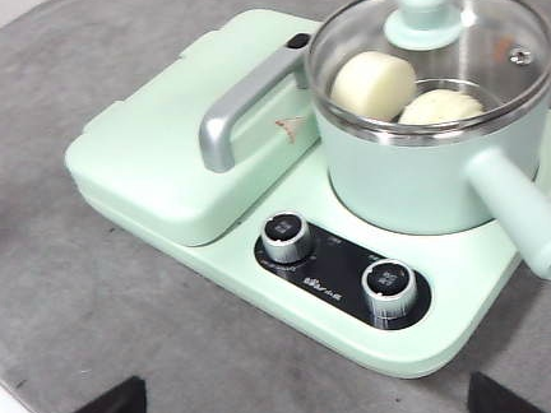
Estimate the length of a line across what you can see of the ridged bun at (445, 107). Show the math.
Real size: about 5.0 cm
Endpoints: (406, 107), (482, 107)
Apparent size = 482 - 406 = 76 px
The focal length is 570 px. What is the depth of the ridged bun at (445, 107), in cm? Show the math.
Distance from the camera = focal length * real size / apparent size = 570 * 5.0 / 76 = 37.5 cm
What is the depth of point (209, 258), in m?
0.413
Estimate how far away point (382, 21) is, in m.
0.403
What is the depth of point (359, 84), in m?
0.399
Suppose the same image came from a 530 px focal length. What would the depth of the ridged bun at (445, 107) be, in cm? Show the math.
Distance from the camera = focal length * real size / apparent size = 530 * 5.0 / 76 = 34.9 cm
